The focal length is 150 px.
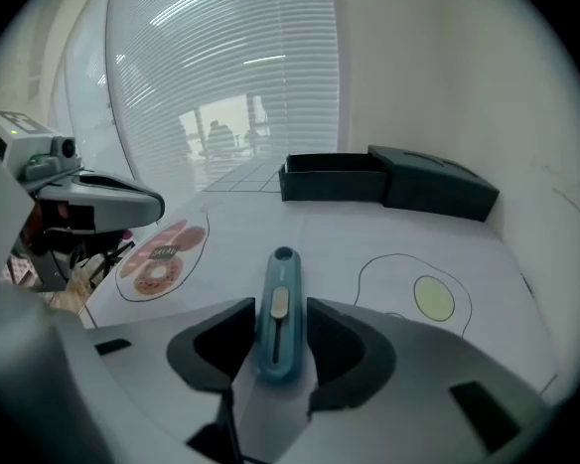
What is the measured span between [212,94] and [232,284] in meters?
0.576

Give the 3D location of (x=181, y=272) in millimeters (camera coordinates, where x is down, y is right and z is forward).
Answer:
(44, -115, 134)

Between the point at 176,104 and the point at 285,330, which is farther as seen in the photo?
the point at 176,104

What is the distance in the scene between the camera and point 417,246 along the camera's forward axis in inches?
5.73

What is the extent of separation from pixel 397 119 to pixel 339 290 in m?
0.443

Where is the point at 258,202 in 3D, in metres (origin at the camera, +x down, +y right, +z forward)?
(-0.049, -0.051, 0.238)

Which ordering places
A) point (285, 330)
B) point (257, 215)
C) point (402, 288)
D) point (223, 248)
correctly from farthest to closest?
1. point (257, 215)
2. point (223, 248)
3. point (402, 288)
4. point (285, 330)

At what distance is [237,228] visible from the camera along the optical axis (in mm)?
189

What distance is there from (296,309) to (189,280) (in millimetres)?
108

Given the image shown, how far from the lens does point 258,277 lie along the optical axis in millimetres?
131

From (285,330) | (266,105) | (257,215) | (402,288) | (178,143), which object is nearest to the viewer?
(285,330)

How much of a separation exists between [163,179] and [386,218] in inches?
35.29

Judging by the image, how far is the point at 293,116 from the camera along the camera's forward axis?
37.1 centimetres

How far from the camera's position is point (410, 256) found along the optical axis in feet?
0.448

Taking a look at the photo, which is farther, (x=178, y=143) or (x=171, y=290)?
(x=178, y=143)

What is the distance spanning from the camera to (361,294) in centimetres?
11.4

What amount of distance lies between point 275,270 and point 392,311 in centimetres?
10.0

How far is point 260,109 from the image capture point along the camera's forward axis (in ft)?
1.214

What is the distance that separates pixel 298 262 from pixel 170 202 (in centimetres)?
87.1

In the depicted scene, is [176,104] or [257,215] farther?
[176,104]

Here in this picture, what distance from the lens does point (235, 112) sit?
15.03 inches

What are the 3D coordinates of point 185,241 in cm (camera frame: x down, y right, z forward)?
(1.4, -13.8, 17.2)

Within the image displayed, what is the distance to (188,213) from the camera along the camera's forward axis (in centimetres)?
22.9
